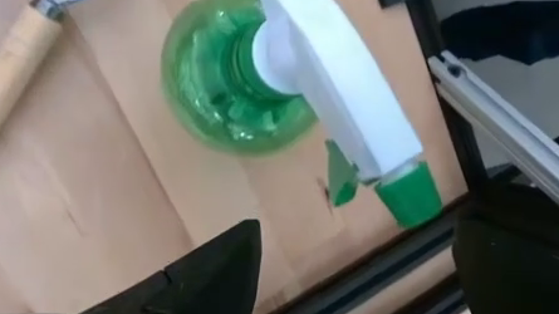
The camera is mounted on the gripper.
1. On which side of the gripper's jaws does the green spray bottle seen at [233, 73] appear in the photo, left or right?
left
2. Along the image's horizontal axis, which side of the small hand rake seen at [11, 67] do the jaws fall on?
right
3. In the camera frame, which vertical direction should the end effector take to avoid the small hand rake seen at [11, 67]: down or up?
down
